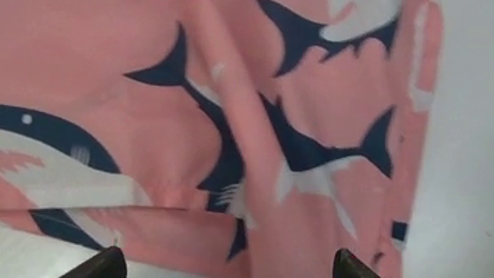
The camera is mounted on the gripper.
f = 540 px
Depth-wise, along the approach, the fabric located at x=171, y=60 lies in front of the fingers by 0.152m.
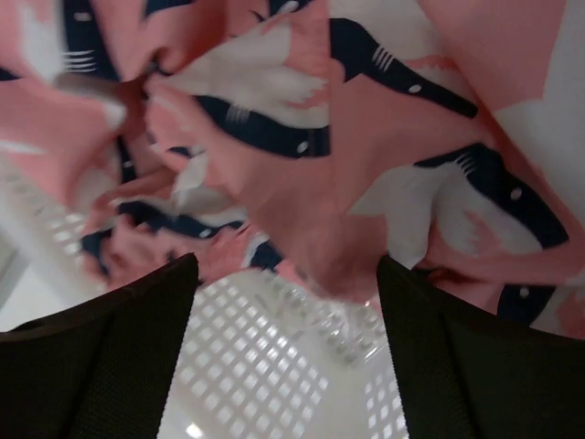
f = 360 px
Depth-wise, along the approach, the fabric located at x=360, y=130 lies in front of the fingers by 0.019m.
